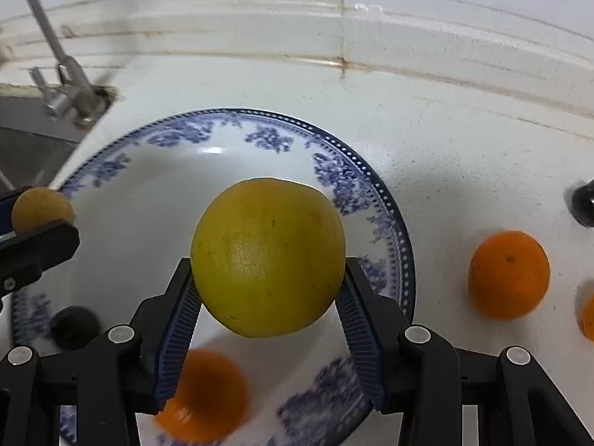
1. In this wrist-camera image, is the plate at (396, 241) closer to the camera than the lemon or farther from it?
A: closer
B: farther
B
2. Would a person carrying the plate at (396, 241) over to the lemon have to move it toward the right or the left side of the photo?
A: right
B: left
B
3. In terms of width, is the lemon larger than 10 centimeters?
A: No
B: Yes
A
